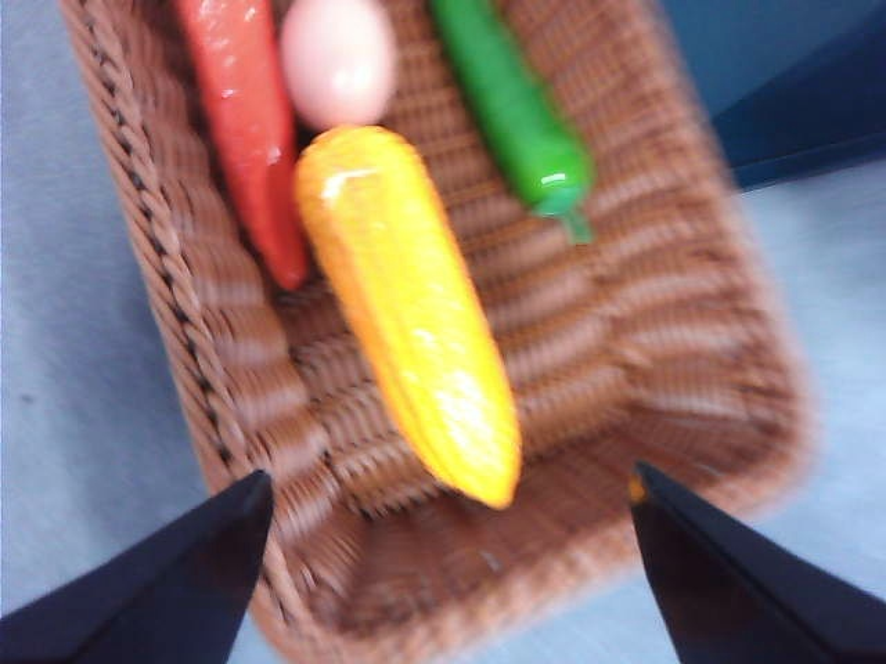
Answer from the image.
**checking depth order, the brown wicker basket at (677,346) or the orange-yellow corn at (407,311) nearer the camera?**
I'd say the orange-yellow corn.

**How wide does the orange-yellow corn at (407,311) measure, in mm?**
It measures about 45 millimeters.

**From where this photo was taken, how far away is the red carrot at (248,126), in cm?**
Somewhere near 22.4 centimeters.

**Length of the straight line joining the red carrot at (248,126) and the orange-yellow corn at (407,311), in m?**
approx 0.089 meters

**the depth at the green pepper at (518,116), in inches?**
Roughly 9.8 inches.

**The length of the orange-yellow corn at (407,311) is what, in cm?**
14.0 centimeters, roughly.

